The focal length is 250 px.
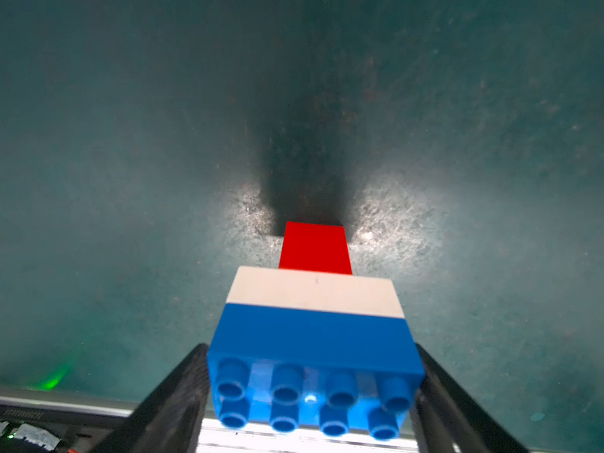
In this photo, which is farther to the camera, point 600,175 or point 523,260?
point 523,260

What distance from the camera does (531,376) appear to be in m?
0.184

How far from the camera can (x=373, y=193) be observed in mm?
128

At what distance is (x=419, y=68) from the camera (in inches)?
4.02

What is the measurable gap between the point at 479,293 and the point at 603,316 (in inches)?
3.20

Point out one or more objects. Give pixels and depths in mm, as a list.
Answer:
- blue brick (315, 341): 76 mm

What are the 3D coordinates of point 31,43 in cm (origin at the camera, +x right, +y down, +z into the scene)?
(-11.5, -7.3, 10.8)

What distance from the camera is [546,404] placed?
197 millimetres

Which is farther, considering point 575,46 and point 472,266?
point 472,266

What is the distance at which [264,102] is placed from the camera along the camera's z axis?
0.112 meters

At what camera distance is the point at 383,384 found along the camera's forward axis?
0.236 feet

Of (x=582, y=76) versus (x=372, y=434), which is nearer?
(x=372, y=434)

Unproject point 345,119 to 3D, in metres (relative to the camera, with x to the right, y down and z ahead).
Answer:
(0.020, -0.045, 0.113)

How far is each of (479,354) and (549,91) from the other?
15.6 cm

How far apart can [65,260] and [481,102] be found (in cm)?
24.2

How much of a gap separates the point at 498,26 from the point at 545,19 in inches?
0.66

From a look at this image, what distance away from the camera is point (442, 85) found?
0.343 feet

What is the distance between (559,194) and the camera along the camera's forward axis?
12.2 cm
